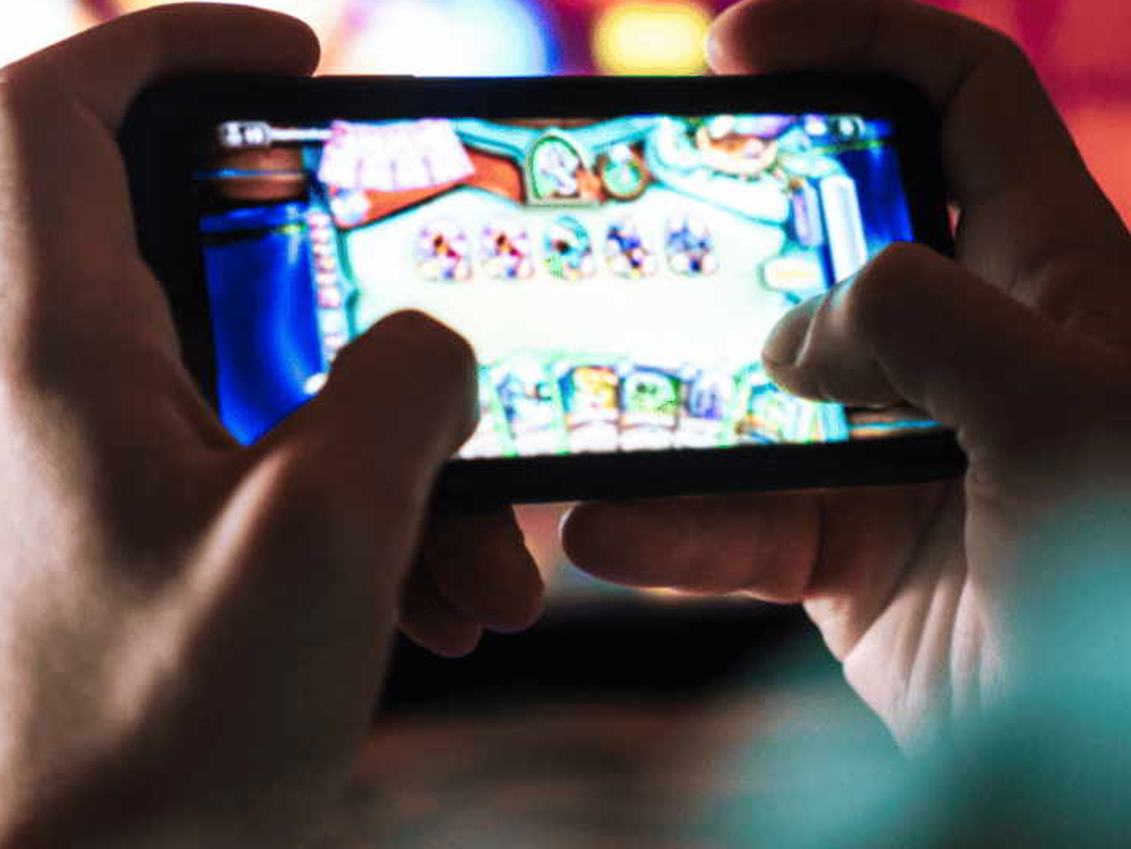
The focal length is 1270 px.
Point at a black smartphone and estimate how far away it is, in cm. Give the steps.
Position in the image: (548, 262)
Edges: (134, 216), (948, 250)
Size in pixels = √((948 - 134)² + (250 - 216)²) = 815 px
Actual size ≈ 14.0 cm
Distance = focal length × actual size / size in pixels = 1270 × 14.0 / 815 = 21.8 cm
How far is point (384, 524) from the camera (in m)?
0.145
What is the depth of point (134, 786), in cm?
13.8
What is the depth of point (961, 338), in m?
0.184
